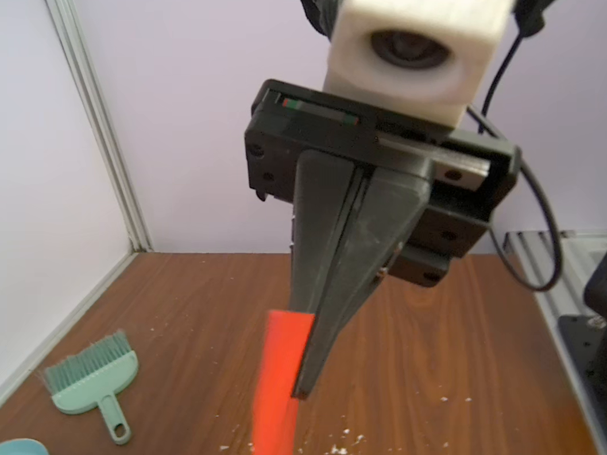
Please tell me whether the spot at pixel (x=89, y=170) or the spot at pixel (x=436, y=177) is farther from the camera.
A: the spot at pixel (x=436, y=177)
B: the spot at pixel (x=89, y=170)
B
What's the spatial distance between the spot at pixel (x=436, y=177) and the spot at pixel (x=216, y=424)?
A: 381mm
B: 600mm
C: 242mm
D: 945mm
A
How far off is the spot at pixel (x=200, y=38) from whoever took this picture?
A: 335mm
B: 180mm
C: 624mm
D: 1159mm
C
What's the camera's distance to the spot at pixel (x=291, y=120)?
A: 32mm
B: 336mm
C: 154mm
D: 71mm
C
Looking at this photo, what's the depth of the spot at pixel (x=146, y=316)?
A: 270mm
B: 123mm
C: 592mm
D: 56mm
C
